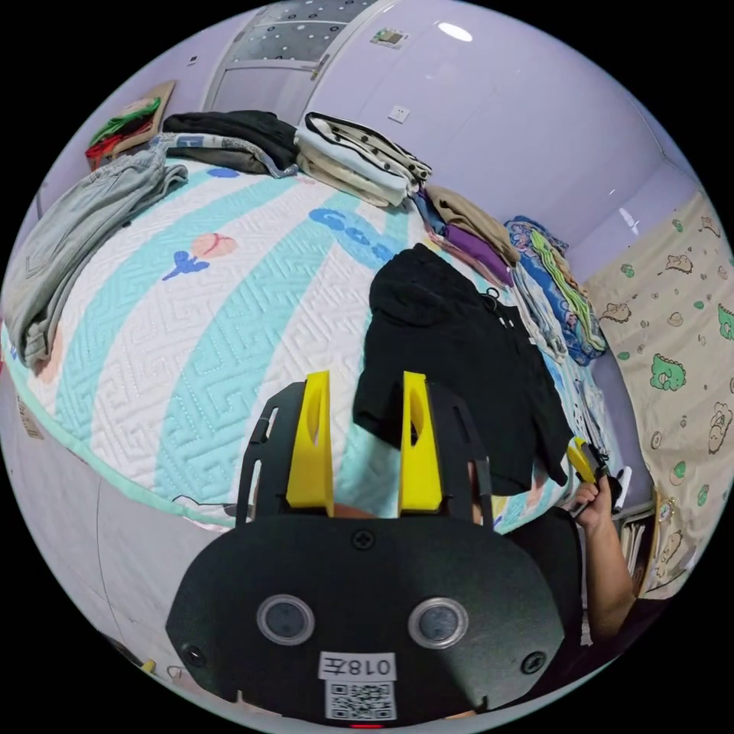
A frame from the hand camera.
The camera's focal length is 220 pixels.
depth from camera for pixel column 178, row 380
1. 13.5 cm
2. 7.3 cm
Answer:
1
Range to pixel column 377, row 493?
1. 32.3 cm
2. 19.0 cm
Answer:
2
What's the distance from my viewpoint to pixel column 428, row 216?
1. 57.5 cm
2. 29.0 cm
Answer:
1
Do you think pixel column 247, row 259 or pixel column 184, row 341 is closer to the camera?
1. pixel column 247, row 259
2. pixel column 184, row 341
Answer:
2
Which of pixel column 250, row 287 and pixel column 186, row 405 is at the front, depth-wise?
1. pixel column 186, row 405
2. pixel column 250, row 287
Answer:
1
